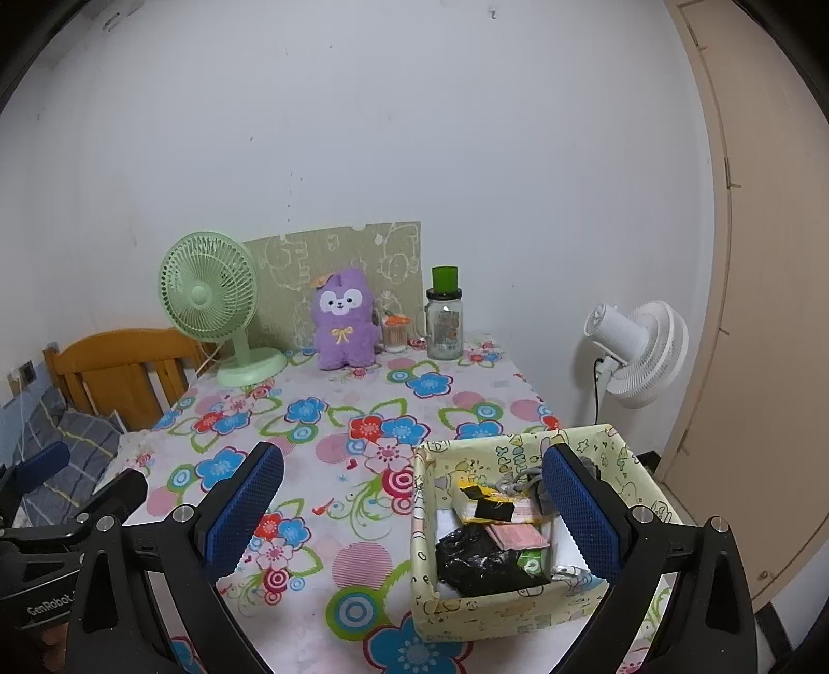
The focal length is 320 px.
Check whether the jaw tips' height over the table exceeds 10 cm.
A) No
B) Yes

B) Yes

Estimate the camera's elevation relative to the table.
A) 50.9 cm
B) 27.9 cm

B) 27.9 cm

